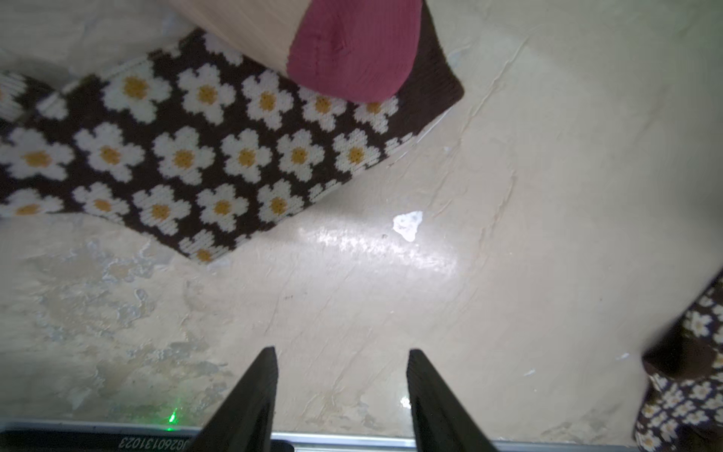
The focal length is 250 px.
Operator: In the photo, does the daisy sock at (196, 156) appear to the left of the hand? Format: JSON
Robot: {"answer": true}
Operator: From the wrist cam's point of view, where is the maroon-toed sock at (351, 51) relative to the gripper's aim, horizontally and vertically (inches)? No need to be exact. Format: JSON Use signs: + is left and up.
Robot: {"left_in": 0, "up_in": 4}
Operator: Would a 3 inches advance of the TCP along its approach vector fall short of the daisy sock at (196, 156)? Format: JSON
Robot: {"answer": false}
